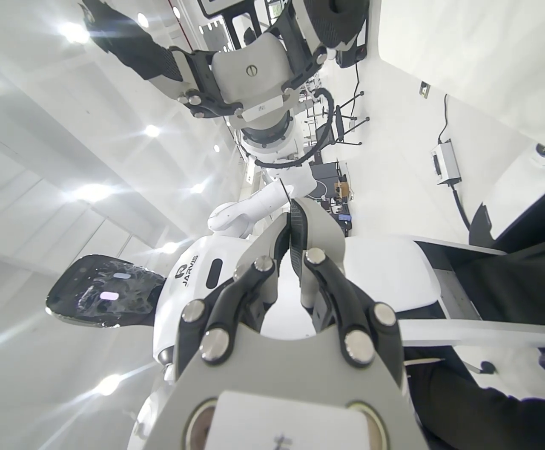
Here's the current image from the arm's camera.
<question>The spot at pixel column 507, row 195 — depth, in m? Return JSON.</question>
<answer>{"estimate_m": 0.55}</answer>
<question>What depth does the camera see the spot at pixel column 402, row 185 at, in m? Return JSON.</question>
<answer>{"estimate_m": 1.95}</answer>
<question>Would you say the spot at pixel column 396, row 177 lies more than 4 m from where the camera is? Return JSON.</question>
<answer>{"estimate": false}</answer>
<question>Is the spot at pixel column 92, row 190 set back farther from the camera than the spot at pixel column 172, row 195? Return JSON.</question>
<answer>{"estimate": false}</answer>
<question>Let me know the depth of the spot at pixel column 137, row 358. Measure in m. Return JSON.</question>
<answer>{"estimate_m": 3.49}</answer>
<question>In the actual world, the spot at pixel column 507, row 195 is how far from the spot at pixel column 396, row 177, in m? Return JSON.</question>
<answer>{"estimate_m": 1.62}</answer>
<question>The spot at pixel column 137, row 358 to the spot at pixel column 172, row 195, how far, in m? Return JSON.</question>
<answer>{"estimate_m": 3.28}</answer>
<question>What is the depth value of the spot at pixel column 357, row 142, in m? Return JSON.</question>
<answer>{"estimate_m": 3.31}</answer>
